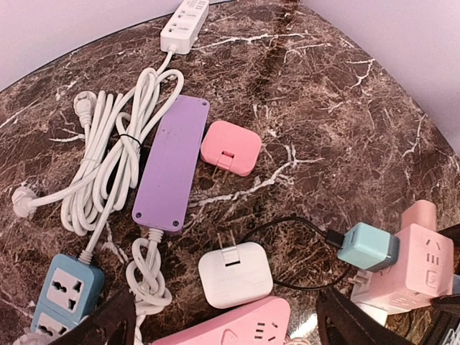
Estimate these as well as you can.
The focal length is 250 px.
- Suppose the white adapter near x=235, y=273 and the teal plug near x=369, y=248 trade spots. Would the white adapter then be the one farther left in the image?
- no
- Should a planner that only sees the left half of the picture be able to grasp the teal plug?
- no
